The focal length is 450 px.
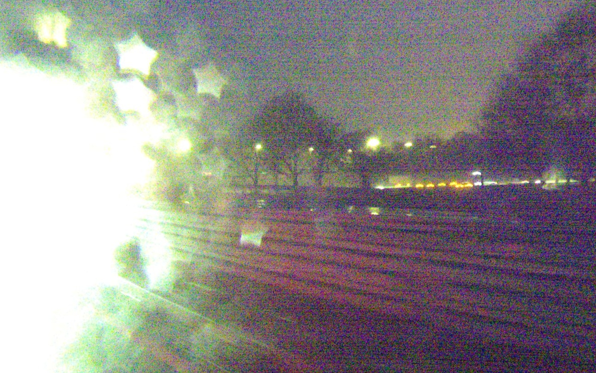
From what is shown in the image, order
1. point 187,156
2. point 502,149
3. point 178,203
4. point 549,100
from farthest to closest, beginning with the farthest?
point 187,156
point 549,100
point 502,149
point 178,203

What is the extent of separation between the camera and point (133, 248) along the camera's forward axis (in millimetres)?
9677

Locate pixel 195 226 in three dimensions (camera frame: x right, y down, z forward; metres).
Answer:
(-1.26, 0.47, 5.78)

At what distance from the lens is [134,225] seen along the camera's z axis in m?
7.53

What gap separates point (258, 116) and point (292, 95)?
619 cm

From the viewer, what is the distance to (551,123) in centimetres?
2674

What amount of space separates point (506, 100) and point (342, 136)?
130 feet

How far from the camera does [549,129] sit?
990 inches

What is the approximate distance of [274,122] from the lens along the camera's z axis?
182 ft

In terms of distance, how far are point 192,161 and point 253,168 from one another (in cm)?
2452

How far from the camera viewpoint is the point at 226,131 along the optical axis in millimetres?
65166

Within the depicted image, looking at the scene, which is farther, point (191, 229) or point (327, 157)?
point (327, 157)

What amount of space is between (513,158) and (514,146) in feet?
16.2

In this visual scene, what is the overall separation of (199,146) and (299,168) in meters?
33.2

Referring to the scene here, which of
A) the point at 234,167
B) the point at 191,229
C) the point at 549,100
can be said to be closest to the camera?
the point at 191,229

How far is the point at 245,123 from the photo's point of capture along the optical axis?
210 ft

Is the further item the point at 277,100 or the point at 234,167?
the point at 234,167

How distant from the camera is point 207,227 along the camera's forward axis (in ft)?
18.3

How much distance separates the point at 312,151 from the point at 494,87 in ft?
93.2

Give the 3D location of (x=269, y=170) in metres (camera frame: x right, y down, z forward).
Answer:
(-3.38, -1.91, 54.82)

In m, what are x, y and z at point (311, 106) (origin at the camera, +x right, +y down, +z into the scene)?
(1.72, -10.22, 59.20)

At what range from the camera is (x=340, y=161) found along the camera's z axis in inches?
2653
